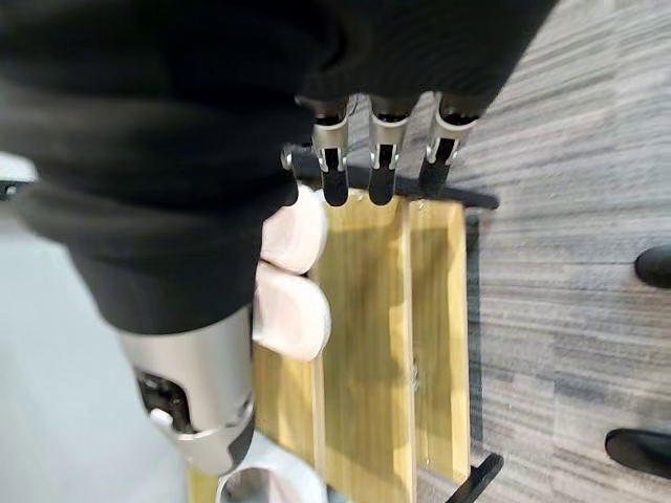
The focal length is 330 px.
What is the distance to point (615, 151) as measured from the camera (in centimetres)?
50.6

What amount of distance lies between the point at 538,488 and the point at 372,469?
0.339 metres

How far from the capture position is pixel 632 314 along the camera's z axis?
1.656 ft

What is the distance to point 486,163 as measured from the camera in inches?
25.46

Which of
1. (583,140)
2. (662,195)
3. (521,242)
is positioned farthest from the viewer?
(521,242)

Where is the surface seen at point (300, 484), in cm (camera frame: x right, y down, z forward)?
(-2.1, 23.5, 35.7)

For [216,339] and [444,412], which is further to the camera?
[444,412]

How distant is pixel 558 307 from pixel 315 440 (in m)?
0.482

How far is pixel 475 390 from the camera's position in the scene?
0.691 metres

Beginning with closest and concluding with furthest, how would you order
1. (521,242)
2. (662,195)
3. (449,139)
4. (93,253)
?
(93,253) → (449,139) → (662,195) → (521,242)

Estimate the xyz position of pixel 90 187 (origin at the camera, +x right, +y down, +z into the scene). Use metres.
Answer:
(-0.029, -0.010, 0.041)

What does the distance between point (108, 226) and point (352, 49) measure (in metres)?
0.046

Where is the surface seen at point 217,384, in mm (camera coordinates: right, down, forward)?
(-19, 22, 61)

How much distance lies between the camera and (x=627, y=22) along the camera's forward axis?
0.480 metres

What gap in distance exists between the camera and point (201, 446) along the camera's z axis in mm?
67

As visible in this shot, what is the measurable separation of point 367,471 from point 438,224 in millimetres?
445

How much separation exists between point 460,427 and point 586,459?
0.659 feet

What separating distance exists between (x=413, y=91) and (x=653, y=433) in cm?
69.4

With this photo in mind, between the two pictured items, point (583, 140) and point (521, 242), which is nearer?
point (583, 140)

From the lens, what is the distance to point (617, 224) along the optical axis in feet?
1.680

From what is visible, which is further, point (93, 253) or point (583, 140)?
point (583, 140)

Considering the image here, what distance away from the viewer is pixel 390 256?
49.0 cm

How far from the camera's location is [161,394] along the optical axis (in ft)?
0.191
